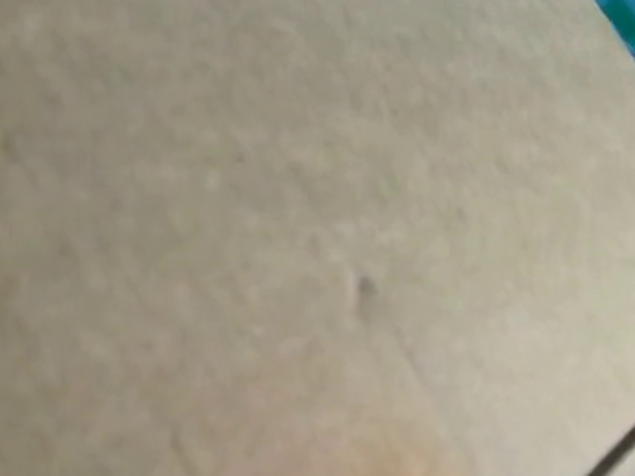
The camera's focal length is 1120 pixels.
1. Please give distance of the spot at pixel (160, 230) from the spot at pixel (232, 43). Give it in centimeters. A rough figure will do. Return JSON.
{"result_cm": 3}
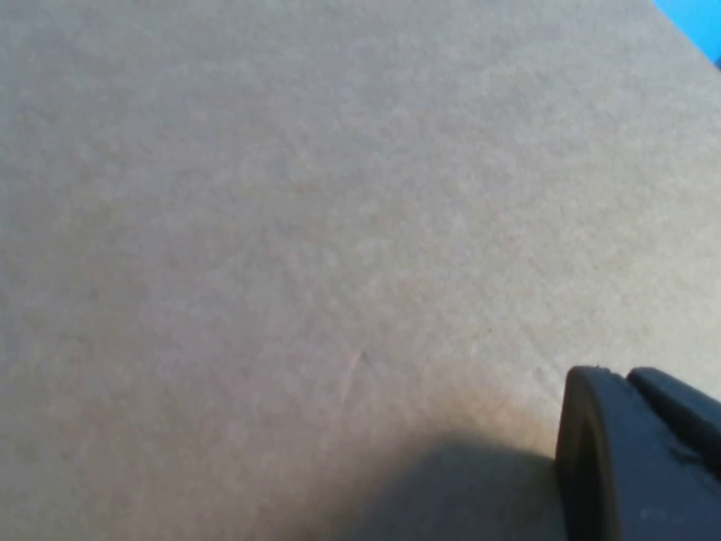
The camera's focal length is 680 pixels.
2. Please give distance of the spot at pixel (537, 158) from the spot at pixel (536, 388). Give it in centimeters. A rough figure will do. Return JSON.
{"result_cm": 6}
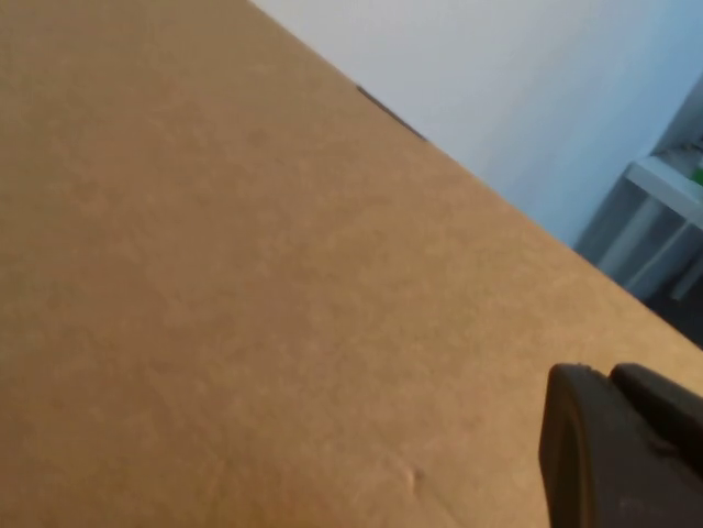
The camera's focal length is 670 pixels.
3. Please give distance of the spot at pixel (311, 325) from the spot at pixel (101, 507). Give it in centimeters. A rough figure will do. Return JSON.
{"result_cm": 8}
